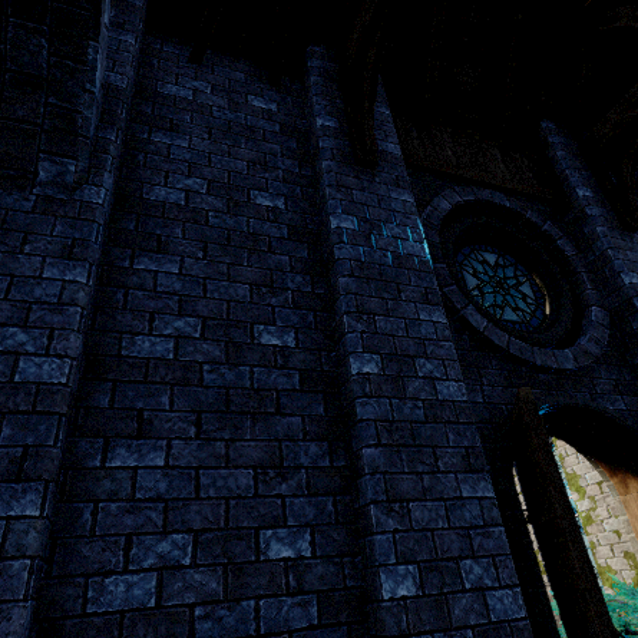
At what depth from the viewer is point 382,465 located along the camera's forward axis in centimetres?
315

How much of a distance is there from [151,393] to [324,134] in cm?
332

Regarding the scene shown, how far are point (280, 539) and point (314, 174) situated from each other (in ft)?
11.9

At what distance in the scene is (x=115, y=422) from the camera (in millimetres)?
2973

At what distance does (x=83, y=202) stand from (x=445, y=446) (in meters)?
3.25

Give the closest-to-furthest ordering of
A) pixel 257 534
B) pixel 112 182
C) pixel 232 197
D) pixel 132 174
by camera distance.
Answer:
pixel 257 534
pixel 112 182
pixel 132 174
pixel 232 197

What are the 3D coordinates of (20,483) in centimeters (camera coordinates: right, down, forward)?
(-156, 86, 238)

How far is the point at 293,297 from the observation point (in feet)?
13.2

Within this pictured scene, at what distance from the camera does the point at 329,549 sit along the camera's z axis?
3016 mm

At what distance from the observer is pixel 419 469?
3236 mm

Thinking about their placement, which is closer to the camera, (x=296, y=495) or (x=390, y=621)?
(x=390, y=621)

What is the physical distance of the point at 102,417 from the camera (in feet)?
9.71

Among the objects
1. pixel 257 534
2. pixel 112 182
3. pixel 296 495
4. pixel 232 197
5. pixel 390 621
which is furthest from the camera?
pixel 232 197

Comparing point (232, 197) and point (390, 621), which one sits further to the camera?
point (232, 197)

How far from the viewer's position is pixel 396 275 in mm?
4198

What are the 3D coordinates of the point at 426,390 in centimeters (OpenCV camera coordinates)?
(85, 57, 363)

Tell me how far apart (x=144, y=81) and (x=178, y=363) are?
328 cm

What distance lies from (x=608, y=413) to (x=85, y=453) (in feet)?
15.6

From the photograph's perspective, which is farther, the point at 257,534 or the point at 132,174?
the point at 132,174

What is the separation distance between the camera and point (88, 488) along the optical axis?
273 centimetres

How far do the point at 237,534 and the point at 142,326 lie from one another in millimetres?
1612

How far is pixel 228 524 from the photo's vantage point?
2.89 m

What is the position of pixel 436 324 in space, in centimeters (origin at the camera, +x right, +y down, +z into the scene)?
(104, 5, 405)
